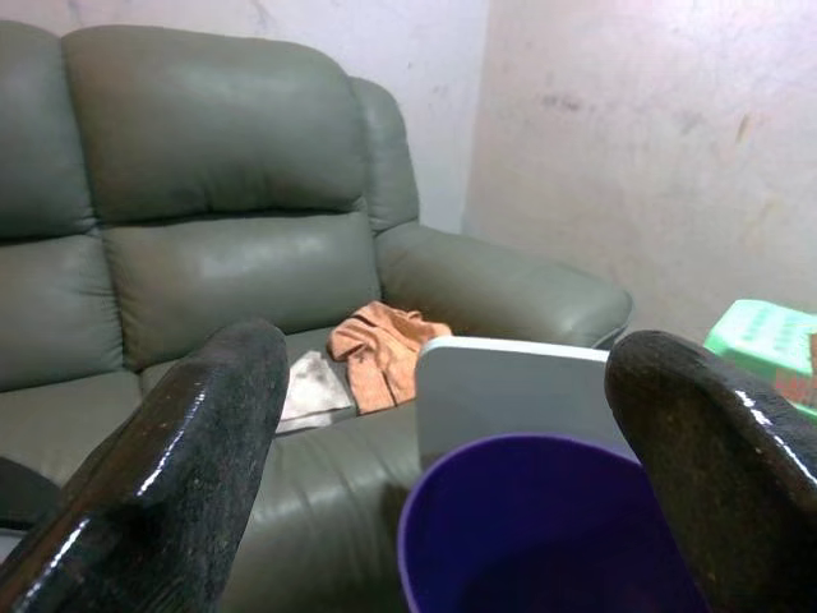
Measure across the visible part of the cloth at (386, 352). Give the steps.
True size ~ 19.4 cm
Endpoints: (348, 373), (443, 323)
Size in the image = sqrt((443 - 348)**2 + (373 - 323)**2) = 107 px
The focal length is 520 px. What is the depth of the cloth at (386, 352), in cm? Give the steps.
Depth = focal length * true size / size in the image = 520 * 19.4 / 107 = 94.3 cm
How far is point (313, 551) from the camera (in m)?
0.604
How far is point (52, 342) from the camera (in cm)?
84.4
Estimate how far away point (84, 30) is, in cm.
89.8
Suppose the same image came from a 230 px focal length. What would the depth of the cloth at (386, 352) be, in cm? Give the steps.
Depth = focal length * true size / size in the image = 230 * 19.4 / 107 = 41.7 cm
